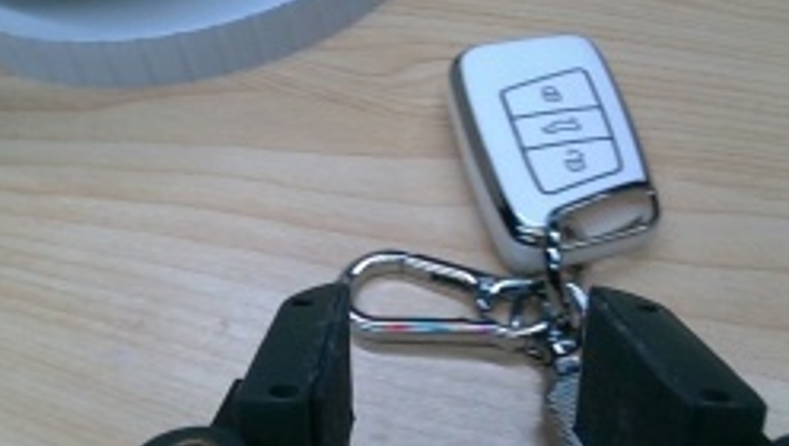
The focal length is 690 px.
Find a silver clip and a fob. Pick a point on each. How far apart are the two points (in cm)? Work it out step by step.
Silver clip: at (516, 297), depth ≈ 14.5 cm
Fob: at (548, 144), depth ≈ 15.2 cm
Offset across the image ≈ 3.5 cm
Depth offset = 15.2 - 14.5 = 0.7 cm
Total distance = √(offset across the image² + depth offset²) = √(3.5² + 0.7²) = 3.6 cm
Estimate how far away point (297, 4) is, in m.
0.19
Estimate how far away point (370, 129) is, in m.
0.18
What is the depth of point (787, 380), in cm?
13.6
